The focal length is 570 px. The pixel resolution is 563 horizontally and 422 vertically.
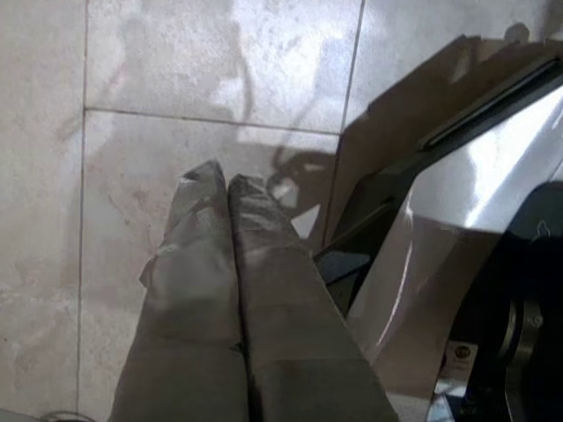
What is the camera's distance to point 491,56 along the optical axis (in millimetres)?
745

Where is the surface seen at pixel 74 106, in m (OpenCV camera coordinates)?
(-0.292, -0.148, 0.765)

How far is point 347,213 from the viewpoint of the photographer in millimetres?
764

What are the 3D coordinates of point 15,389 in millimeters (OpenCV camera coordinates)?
(-452, 306, 901)

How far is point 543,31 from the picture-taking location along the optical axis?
74.2cm

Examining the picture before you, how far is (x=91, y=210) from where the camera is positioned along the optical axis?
81.1 cm

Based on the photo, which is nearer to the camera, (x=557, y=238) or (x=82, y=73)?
(x=557, y=238)

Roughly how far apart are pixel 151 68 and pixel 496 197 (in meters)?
0.450

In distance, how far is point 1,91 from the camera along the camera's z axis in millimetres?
759

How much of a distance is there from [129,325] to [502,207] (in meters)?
0.560

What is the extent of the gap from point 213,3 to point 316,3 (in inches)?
5.05

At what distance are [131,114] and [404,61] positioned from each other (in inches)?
14.20

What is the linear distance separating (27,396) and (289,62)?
68.8cm

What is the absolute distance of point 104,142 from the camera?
78.0 centimetres

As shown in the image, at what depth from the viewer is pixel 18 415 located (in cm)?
91.6

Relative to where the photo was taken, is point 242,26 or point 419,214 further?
point 242,26

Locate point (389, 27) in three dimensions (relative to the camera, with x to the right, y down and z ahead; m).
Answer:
(0.127, -0.224, 0.735)

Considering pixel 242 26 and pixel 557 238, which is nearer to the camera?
pixel 557 238

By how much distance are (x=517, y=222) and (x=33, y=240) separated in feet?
2.127

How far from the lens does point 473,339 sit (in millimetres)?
609

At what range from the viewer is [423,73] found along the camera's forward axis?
75.1 cm
